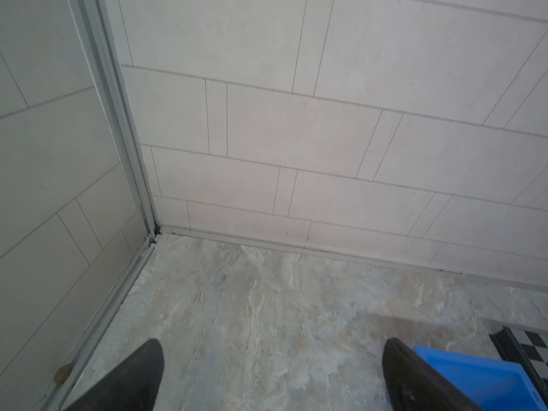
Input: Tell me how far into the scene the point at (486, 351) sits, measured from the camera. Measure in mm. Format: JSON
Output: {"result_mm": 445}
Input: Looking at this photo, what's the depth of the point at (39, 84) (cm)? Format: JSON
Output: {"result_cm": 30.2}
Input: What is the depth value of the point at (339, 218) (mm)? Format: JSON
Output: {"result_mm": 540}
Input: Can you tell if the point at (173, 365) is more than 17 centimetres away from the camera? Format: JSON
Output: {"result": true}
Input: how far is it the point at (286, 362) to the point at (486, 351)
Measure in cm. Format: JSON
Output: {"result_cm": 40.9}
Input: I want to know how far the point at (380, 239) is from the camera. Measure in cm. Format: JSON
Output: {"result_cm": 56.2}
